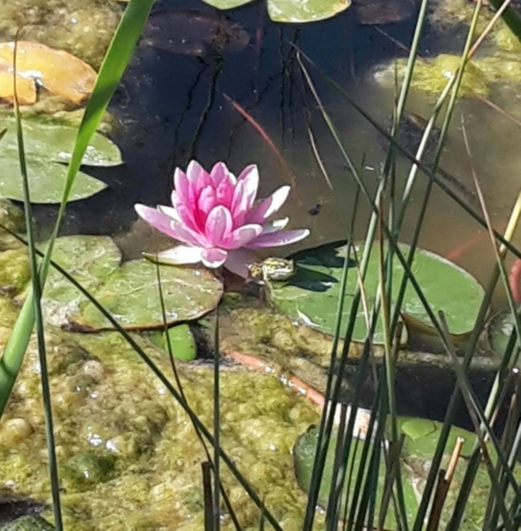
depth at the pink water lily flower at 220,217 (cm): 93.0
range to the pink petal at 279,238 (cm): 97.5
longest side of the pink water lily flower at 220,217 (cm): 11.9
